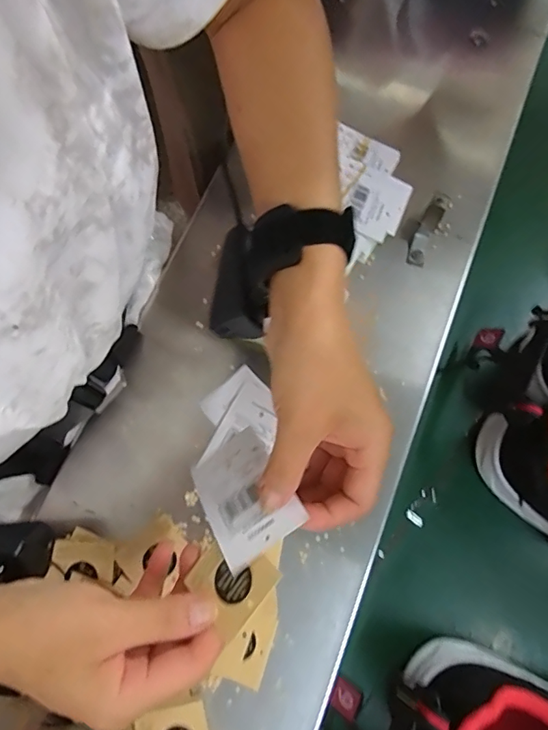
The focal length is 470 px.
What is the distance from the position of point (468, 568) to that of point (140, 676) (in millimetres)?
277

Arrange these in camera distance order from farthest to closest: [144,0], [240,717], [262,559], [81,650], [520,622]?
[520,622] > [240,717] > [262,559] > [81,650] > [144,0]

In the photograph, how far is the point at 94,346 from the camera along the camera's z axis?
0.943 feet

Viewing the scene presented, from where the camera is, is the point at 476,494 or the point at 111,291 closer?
the point at 111,291

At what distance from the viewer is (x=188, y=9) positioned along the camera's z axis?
0.620ft

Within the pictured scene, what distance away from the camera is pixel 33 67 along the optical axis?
14.7 centimetres

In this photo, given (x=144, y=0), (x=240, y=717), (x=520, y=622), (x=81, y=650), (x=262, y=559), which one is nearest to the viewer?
(x=144, y=0)

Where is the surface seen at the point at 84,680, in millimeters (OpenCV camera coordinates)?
(-84, 140, 210)

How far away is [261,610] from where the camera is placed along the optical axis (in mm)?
331

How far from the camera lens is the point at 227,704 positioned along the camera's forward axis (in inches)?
12.47

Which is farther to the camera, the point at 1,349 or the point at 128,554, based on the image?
the point at 128,554

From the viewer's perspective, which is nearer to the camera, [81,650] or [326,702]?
[81,650]

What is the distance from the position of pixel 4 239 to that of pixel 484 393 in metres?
0.363

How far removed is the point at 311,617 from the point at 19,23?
35.3 cm

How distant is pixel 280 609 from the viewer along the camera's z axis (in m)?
0.332

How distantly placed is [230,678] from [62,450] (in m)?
0.199

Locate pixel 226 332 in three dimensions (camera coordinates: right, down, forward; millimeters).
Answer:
(-30, -21, 299)

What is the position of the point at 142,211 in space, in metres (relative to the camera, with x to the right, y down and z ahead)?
(-0.067, -0.078, 0.240)

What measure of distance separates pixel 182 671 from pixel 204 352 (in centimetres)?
30.4

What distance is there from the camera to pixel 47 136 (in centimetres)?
16.3

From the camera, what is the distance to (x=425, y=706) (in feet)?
0.906

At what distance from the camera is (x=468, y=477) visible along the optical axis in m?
0.379

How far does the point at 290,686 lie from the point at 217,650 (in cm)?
12.7
